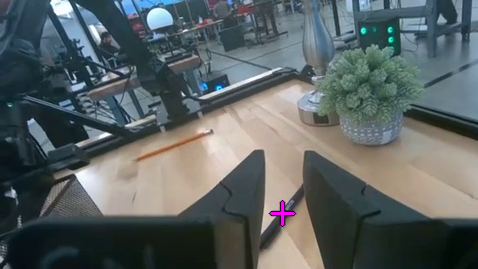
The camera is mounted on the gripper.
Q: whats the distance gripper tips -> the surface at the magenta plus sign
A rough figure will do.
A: About 10 in
